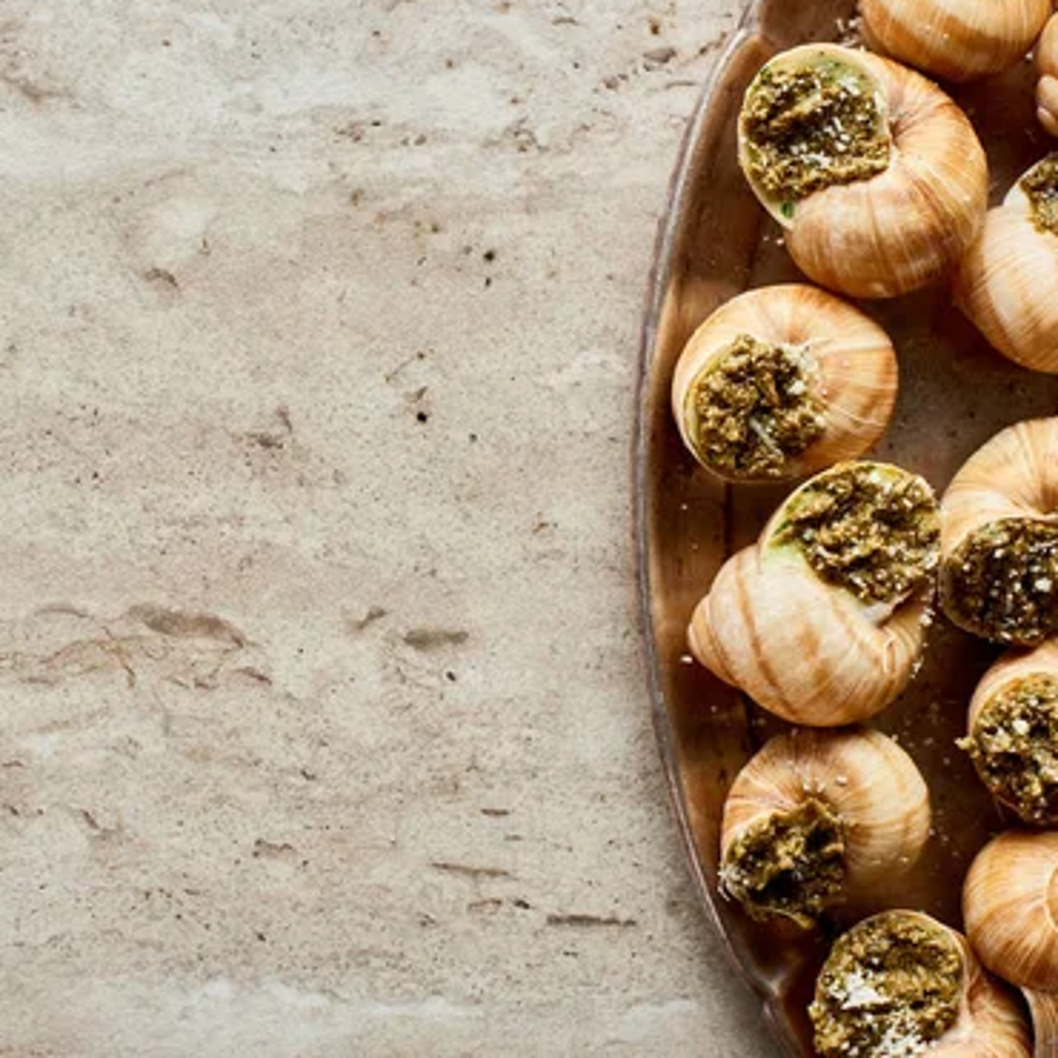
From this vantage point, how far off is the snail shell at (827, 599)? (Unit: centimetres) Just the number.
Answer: 40.4
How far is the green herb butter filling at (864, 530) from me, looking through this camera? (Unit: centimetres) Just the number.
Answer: 40.5
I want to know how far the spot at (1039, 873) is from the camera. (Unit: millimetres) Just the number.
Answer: 408
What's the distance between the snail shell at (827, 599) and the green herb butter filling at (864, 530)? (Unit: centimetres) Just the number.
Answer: 1.2
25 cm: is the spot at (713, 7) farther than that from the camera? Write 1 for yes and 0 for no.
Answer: 1
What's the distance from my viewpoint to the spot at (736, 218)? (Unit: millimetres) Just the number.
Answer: 424
